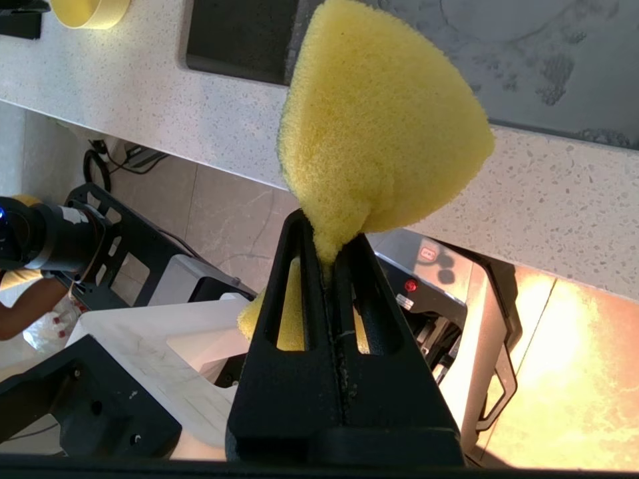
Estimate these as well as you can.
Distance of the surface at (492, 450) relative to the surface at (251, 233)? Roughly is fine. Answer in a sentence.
distance from the surface at (251, 233) to the surface at (492, 450) is roughly 97 cm
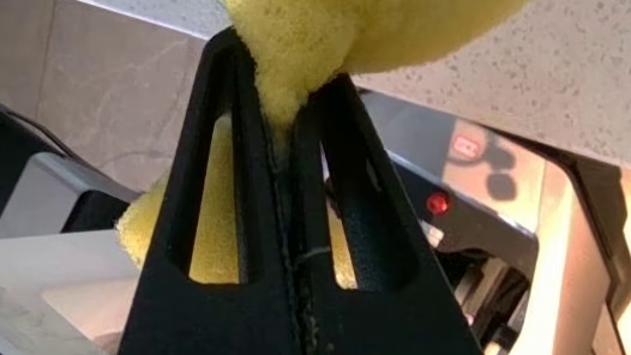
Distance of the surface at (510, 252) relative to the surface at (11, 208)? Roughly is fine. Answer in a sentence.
distance from the surface at (11, 208) to the surface at (510, 252) is roughly 68 cm
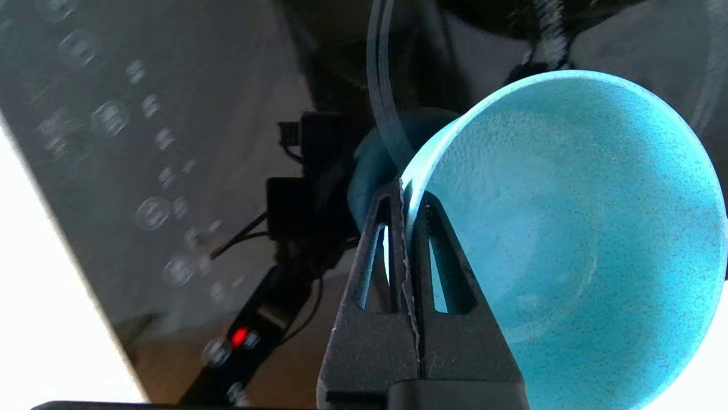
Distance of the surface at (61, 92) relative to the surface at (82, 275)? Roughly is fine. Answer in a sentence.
distance from the surface at (82, 275) to the surface at (61, 92) is roughly 9 cm
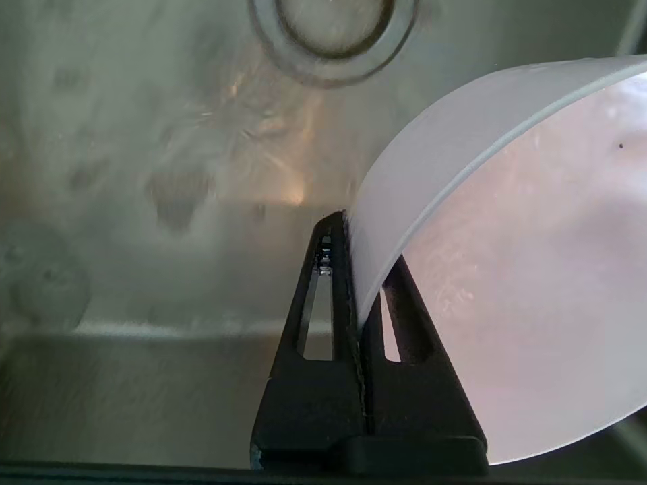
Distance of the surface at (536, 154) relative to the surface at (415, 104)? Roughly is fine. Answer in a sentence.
distance from the surface at (415, 104) to the surface at (536, 154) is roughly 19 cm
